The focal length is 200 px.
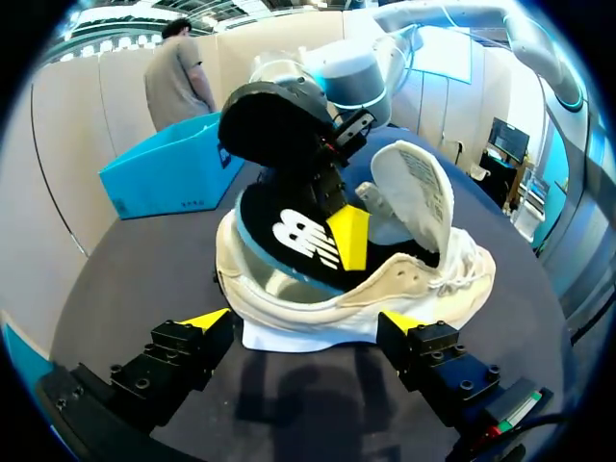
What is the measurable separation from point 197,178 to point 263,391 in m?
0.318

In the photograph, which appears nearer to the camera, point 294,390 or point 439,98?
point 294,390

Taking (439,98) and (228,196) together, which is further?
(439,98)

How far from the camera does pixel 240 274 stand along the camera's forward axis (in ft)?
0.382

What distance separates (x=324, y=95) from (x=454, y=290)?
9.58 inches

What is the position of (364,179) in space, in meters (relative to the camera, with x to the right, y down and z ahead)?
(0.122, -0.118, 0.402)

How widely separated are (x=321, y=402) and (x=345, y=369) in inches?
1.51

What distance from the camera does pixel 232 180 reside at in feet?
1.385

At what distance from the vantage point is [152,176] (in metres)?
0.286

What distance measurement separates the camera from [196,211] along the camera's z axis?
13.57 inches

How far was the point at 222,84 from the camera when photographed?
186.6 cm

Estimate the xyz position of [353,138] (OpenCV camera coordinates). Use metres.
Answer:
(0.038, -0.077, 0.144)

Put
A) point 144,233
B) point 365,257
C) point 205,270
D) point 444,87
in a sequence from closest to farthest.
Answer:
point 365,257, point 205,270, point 144,233, point 444,87

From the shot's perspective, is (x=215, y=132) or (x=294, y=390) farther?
(x=215, y=132)

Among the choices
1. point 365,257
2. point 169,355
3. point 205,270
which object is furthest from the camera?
point 205,270

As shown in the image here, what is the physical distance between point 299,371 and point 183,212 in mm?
346

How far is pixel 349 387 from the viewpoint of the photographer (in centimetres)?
13.9

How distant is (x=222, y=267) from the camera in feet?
0.389

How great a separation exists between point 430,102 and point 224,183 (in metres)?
2.131

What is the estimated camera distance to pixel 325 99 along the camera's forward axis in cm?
19.8

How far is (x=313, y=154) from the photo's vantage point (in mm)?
155

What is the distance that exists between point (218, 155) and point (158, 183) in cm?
12.8

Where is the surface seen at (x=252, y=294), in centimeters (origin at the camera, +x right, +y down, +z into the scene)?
(-3.2, 3.5, 11.8)
